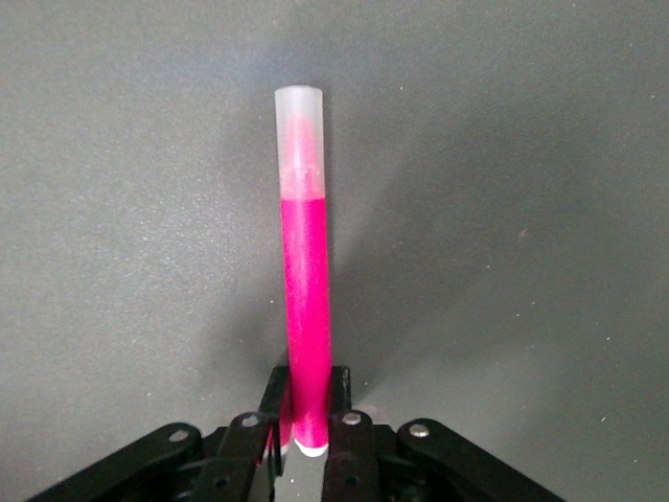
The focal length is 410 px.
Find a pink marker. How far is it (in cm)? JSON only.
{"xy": [298, 101], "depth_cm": 12.7}
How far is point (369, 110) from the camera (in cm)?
14.2
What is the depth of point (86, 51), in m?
0.132
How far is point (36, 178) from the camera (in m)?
0.138
